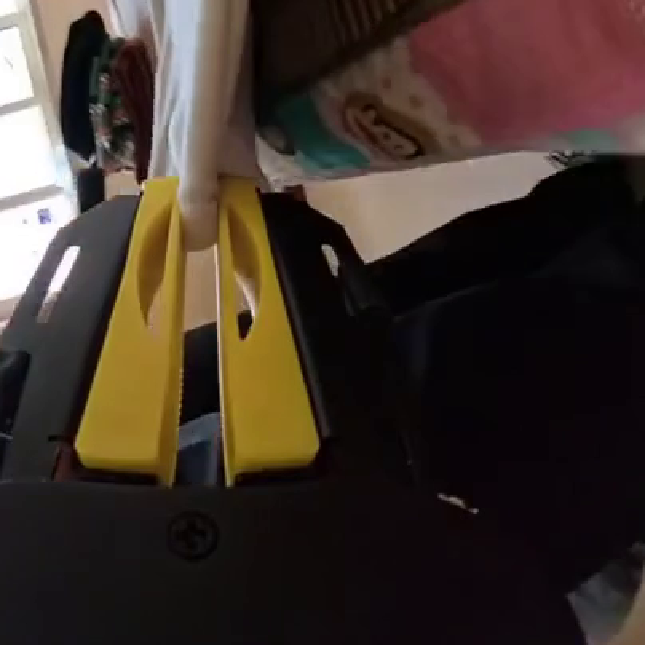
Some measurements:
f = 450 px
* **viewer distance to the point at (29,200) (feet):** 4.9
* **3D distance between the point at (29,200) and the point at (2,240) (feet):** 0.7
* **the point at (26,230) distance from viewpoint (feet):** 5.0
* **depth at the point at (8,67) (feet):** 4.2
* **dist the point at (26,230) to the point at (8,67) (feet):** 2.3
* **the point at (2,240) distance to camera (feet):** 4.9
